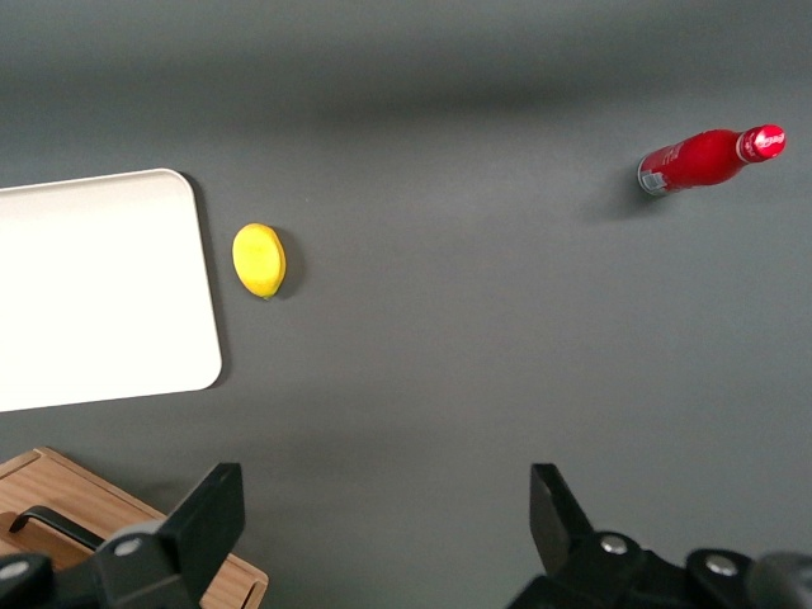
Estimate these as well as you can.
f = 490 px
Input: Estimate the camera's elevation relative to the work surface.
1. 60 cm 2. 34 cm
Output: 1
